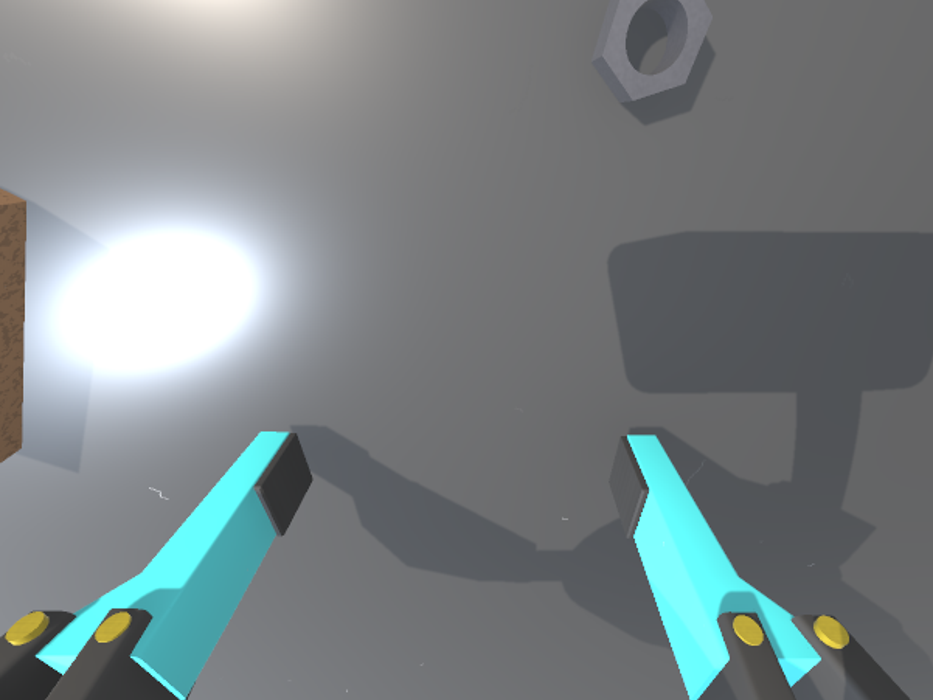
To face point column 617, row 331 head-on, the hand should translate 4.5cm right and 4.0cm up.
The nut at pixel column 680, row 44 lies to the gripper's right.
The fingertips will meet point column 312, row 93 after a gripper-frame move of 2.5cm left, 9.4cm up and 0.7cm forward.
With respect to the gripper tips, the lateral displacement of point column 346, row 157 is 2.1cm left.
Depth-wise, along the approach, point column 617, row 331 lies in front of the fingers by 0.9cm.
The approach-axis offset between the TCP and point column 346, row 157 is 0.7cm.
